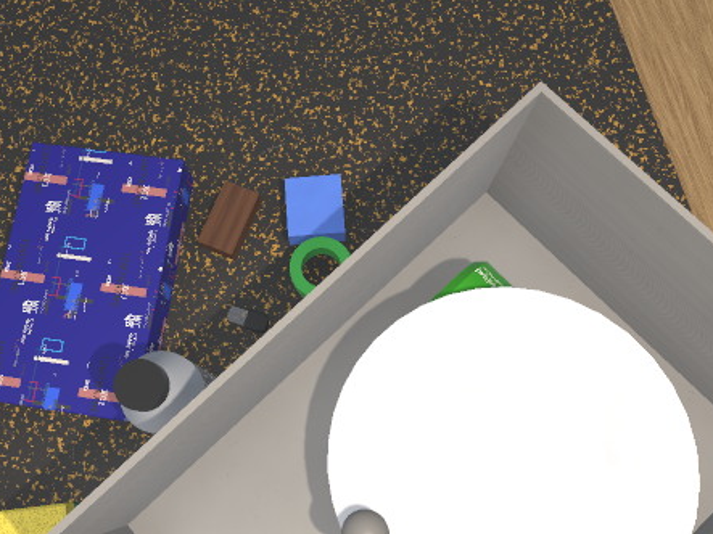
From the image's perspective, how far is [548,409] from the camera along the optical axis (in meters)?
0.465

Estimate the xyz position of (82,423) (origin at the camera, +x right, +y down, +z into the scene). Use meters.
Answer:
(-0.218, 0.125, 0.548)

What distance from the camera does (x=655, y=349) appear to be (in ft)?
1.863

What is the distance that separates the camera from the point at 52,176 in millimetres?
557

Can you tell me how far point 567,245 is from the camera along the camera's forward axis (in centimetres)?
55.7

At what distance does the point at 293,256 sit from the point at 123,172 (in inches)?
5.95

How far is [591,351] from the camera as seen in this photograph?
0.457m

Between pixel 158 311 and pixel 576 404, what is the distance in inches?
12.20

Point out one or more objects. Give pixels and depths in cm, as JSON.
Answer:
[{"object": "box", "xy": [84, 277], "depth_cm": 53.6}, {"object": "bottle", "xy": [158, 388], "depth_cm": 40.0}, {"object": "plug", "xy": [250, 319], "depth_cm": 55.8}]

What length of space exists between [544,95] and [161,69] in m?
0.349

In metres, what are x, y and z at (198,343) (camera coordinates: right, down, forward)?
(-0.128, 0.062, 0.567)

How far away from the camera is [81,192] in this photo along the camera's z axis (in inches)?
21.80

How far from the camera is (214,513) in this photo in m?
0.530

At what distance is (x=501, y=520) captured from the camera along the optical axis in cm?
45.5

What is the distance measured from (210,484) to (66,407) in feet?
0.403
